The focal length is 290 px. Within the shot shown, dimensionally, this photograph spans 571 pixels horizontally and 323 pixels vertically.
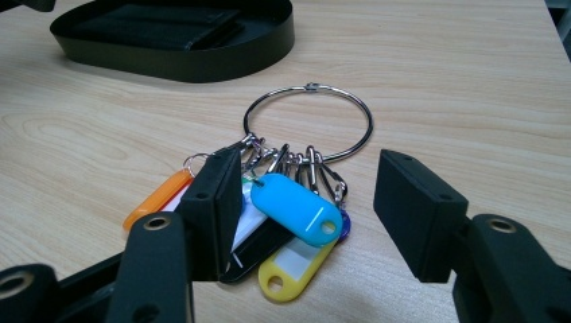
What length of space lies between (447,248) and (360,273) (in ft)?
0.21

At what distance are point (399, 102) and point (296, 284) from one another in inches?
6.04

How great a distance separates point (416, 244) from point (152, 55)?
0.26 m

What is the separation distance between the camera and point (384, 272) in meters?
0.13

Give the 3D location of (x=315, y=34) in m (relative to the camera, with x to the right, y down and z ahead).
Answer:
(0.033, -0.136, 0.314)

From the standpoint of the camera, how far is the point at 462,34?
283 mm

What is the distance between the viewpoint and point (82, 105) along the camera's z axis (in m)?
0.26

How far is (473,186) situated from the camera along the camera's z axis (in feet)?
0.52

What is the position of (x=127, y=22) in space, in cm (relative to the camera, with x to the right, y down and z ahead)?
(-18.1, -16.0, 33.4)

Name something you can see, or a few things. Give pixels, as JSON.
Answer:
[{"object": "key ring", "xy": [306, 121]}]

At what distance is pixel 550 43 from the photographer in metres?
0.25

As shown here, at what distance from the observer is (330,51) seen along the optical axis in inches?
11.11

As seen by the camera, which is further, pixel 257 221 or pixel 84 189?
pixel 84 189

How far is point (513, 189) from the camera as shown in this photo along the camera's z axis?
0.15 metres

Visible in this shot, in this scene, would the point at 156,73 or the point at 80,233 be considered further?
the point at 156,73

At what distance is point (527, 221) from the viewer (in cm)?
14.0

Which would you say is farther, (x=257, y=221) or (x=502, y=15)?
(x=502, y=15)

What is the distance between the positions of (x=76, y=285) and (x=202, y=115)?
0.584 feet
